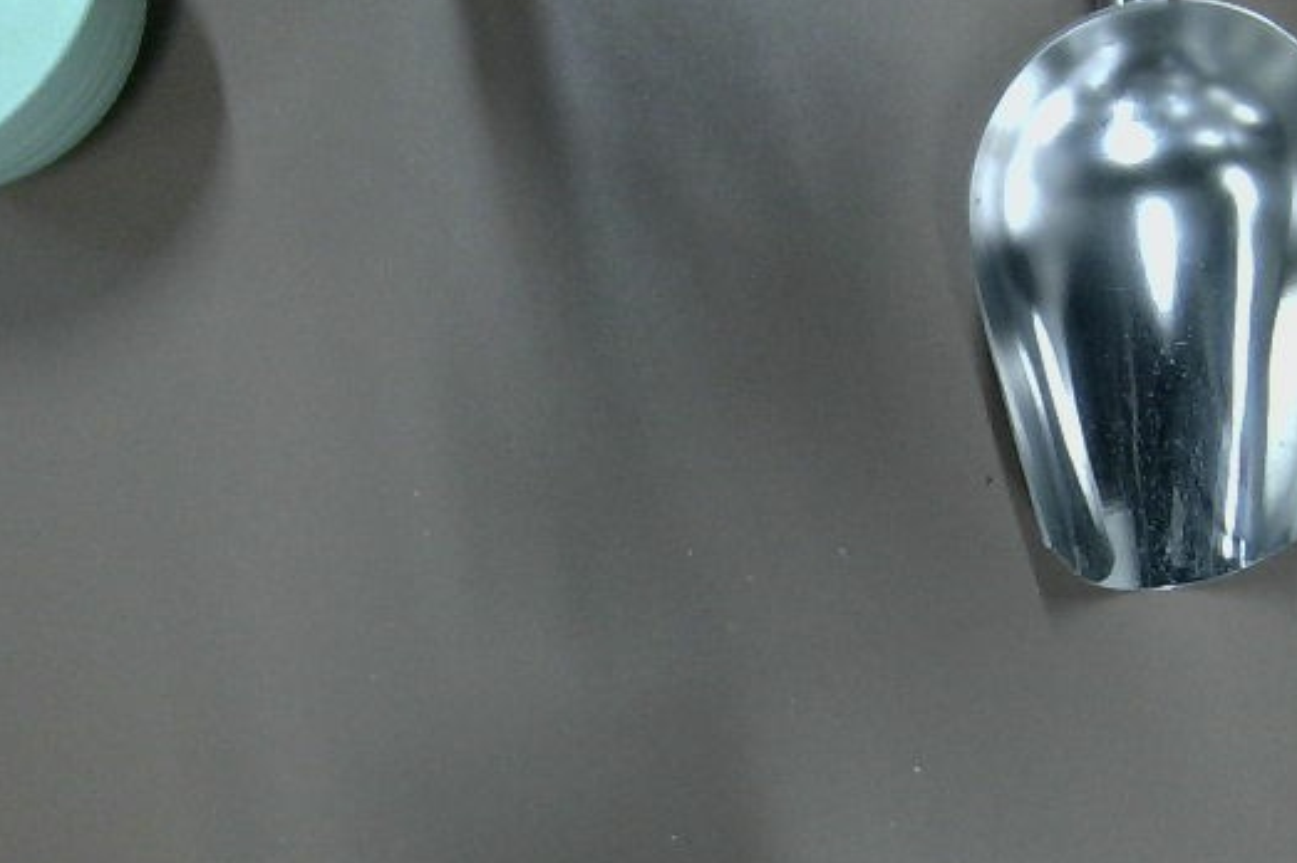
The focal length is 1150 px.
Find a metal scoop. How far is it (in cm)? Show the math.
Position in the image: (1164, 194)
Opposite edges: (1119, 588), (1187, 0)
Apparent size = sqrt((1187 - 1119)^2 + (588 - 0)^2) = 592 px
True size: about 14.7 cm
Distance from the camera = focal length * true size / apparent size = 1150 * 14.7 / 592 = 28.6 cm
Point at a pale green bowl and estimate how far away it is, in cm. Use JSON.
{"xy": [40, 16], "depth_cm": 35.2}
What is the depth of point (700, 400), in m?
0.33
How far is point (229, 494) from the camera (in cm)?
34.0
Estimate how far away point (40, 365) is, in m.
0.35
